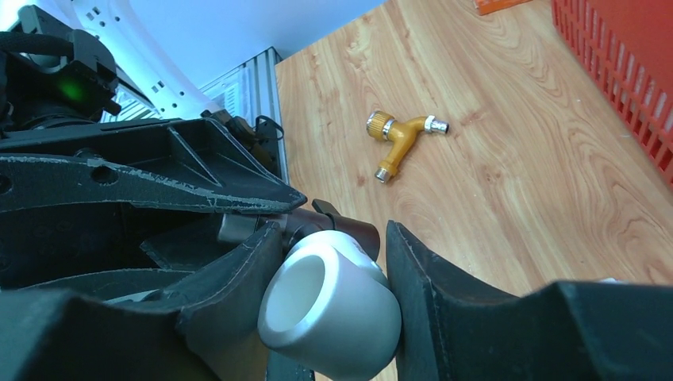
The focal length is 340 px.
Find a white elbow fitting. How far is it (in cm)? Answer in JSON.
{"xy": [330, 317], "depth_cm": 9.1}
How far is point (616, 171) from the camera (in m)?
0.347
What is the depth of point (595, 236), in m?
0.332
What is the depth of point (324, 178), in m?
0.519
